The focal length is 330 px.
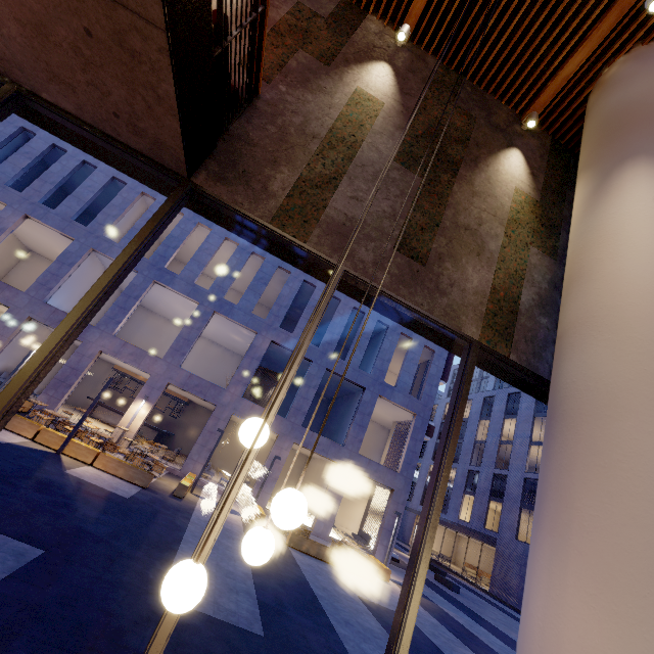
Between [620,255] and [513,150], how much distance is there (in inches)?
127

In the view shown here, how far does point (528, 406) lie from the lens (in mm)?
35312

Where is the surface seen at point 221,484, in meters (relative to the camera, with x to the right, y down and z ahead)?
(-6.18, 9.22, 19.09)

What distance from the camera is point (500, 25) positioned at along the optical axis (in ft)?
17.5

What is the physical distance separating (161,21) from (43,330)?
2305cm

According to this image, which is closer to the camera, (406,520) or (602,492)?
(602,492)

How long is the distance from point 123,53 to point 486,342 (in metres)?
4.73

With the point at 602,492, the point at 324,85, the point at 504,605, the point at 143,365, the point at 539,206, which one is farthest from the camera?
the point at 504,605

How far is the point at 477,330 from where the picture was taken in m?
4.25

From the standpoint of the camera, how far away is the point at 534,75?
222 inches

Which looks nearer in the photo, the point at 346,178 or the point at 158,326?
the point at 346,178

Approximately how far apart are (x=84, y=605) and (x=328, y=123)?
24.9 feet

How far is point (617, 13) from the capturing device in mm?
4836

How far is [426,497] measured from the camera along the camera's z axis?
3.55 meters

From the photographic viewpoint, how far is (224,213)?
3.91m

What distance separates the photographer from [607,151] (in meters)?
4.34

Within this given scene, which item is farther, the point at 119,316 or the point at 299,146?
the point at 119,316

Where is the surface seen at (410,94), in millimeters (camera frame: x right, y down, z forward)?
(1360, -3796, 5340)

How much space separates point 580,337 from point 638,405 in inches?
32.0

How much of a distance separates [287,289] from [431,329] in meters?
18.6

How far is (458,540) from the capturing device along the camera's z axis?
4409 cm

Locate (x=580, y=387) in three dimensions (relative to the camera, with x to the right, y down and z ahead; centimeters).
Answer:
(236, 57, 304)

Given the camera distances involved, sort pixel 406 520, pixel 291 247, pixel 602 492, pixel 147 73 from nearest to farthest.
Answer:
pixel 602 492, pixel 147 73, pixel 291 247, pixel 406 520
